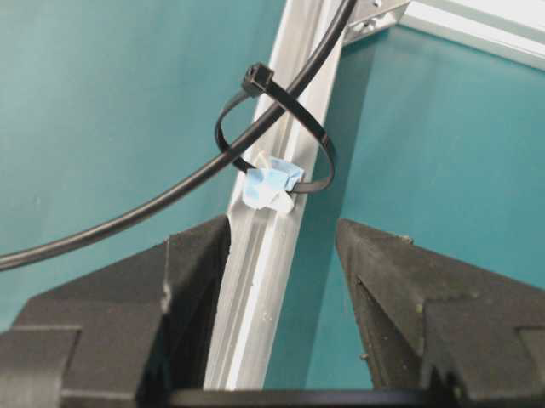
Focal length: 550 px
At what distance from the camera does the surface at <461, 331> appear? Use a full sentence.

The camera sees the surface at <461, 331> at a depth of 8.6 cm.

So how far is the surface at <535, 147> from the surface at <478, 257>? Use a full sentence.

In the real scene, the surface at <535, 147> and the surface at <478, 257> are separated by 7.3 cm, point to point.

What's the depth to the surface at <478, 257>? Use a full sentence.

By my estimate, the surface at <478, 257> is 26.5 cm from the camera.

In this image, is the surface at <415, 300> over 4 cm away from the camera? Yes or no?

yes

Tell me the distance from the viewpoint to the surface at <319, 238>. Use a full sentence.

In camera coordinates, the surface at <319, 238> has a depth of 25.5 cm.

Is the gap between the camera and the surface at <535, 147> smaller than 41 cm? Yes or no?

yes

